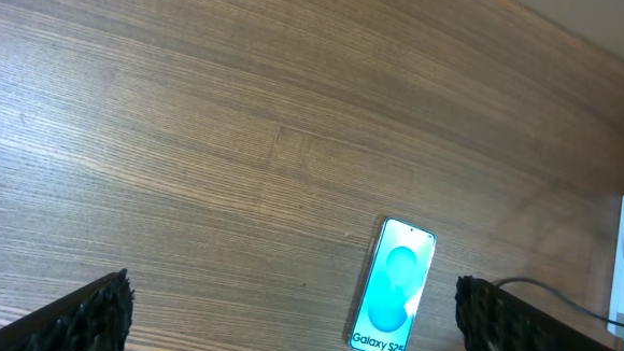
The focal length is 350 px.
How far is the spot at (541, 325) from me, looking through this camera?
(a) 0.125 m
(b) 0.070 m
(b)
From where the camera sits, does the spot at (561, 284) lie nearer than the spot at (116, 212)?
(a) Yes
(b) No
(b)
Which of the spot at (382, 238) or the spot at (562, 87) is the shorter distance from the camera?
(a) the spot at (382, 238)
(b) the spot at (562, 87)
(a)
